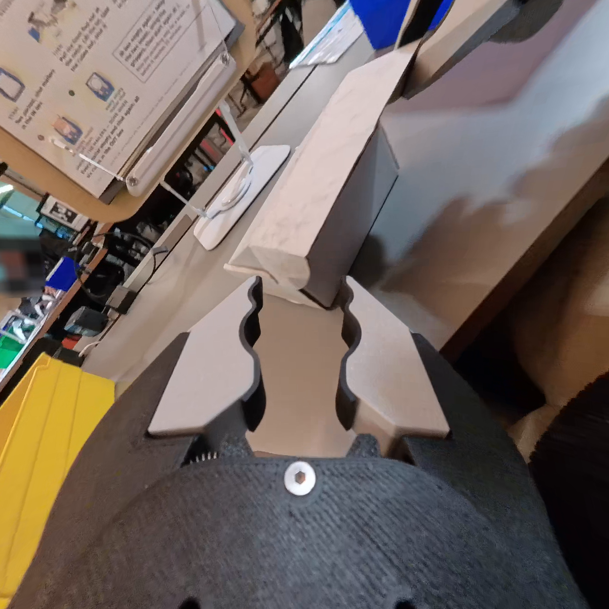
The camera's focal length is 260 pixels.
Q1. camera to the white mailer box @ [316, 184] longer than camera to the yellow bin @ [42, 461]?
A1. no

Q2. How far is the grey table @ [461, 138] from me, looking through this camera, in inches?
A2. 8.5 inches

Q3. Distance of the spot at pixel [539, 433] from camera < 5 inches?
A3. no

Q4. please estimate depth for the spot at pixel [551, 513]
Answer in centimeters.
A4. 11.6 centimeters

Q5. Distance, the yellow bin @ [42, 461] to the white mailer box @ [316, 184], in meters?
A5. 0.365 meters

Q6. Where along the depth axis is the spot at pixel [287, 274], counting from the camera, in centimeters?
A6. 16.7 centimeters

